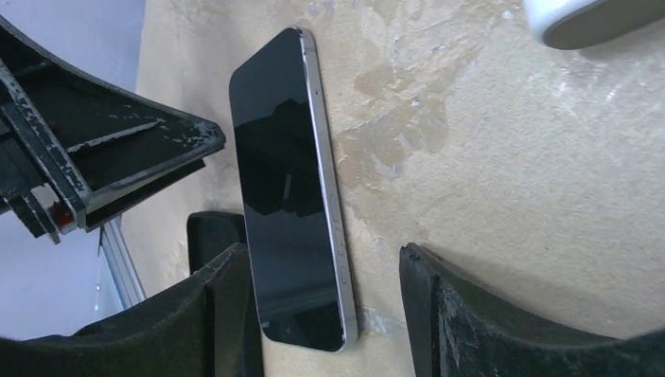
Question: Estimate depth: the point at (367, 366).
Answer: Maybe 17.3 cm.

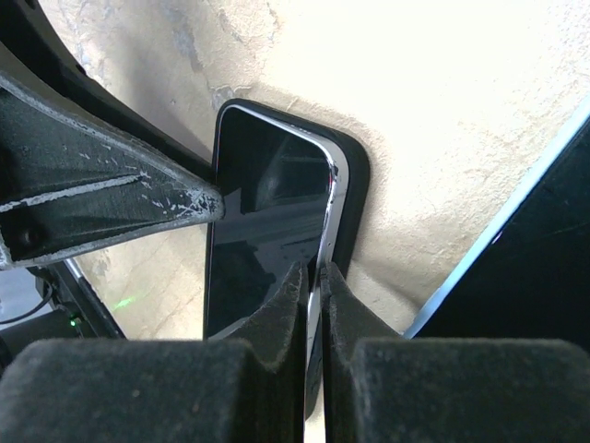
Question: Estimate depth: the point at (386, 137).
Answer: Maybe 13.4 cm.

